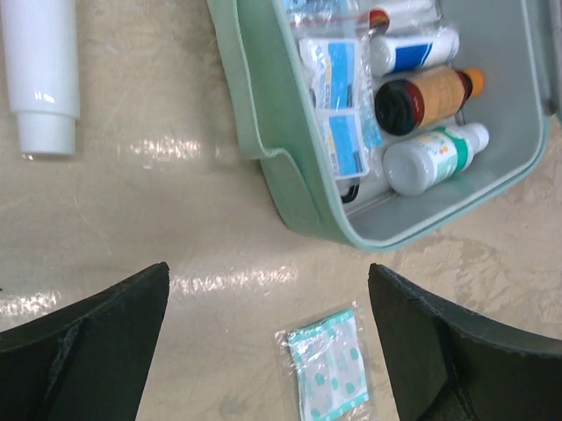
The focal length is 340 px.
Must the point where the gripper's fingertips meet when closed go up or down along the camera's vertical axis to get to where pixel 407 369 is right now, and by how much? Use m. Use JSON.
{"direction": "down", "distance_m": 0.023}

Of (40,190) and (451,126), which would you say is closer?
(40,190)

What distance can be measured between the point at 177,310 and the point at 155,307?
0.114 meters

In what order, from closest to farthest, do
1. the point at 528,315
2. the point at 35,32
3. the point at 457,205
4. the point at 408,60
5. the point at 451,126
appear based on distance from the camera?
the point at 35,32
the point at 457,205
the point at 408,60
the point at 451,126
the point at 528,315

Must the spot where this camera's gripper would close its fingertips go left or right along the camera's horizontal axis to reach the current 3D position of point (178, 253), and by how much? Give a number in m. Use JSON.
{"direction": "left", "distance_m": 0.066}

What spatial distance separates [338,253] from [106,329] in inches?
8.74

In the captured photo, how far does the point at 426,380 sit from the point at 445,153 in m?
0.225

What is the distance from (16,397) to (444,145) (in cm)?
29.2

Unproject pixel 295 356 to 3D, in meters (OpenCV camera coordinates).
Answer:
(0.007, 0.116, 0.277)

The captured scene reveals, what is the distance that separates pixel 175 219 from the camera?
0.763 ft

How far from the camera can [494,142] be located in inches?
12.09

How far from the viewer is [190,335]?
241 millimetres

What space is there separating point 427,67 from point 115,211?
27.0 cm

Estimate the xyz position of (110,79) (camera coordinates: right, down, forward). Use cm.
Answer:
(-10.9, -8.3, 21.0)

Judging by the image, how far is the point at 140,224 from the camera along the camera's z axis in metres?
0.222

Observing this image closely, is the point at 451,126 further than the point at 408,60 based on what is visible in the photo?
Yes

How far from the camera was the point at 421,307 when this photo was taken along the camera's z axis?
0.094 metres

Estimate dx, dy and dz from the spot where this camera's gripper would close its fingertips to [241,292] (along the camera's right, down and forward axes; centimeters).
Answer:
(-2.6, 3.5, 10.8)

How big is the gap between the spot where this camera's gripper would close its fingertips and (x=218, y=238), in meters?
0.107

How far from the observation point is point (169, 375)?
23.6cm

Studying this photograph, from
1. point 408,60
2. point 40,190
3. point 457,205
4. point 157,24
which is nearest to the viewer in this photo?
point 40,190

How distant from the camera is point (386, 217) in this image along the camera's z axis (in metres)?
0.253

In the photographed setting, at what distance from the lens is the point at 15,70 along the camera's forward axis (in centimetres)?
16.8

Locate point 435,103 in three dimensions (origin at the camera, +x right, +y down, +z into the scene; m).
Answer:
(0.116, -0.087, 0.267)

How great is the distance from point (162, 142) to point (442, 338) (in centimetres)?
20.3

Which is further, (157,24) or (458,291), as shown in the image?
(458,291)

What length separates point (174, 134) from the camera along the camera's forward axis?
0.752ft
